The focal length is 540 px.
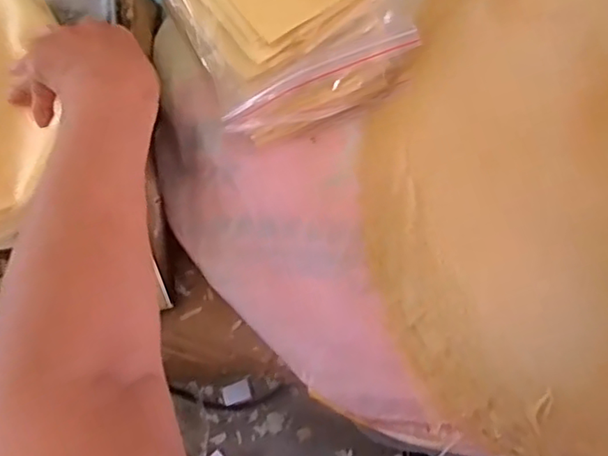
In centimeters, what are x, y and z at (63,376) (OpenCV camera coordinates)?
(-9.7, 6.1, 27.4)

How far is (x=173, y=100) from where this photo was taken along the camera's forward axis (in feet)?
1.88

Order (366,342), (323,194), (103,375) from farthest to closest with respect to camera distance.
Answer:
(323,194)
(366,342)
(103,375)

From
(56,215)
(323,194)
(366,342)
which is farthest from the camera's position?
(323,194)

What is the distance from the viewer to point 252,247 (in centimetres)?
51.5

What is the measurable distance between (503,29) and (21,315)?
0.45 metres

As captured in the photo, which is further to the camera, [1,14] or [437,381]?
[1,14]

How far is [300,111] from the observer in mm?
509

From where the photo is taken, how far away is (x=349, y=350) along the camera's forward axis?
0.47 metres

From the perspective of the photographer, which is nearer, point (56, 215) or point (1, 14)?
point (56, 215)

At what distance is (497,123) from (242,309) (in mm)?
281

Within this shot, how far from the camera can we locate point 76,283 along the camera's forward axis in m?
0.30

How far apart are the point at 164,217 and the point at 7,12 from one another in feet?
0.70

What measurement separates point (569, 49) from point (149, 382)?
0.44m

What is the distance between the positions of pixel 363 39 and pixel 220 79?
136mm

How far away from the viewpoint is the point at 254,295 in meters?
0.50

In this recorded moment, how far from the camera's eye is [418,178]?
0.47 meters

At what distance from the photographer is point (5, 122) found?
0.48 metres

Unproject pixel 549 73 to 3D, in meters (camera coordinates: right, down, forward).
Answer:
(0.234, -0.147, 0.464)

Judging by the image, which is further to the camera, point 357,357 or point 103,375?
point 357,357

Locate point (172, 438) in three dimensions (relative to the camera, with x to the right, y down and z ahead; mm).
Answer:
(-55, 96, 288)

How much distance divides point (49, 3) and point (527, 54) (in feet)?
1.46

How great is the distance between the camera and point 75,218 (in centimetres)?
32.0
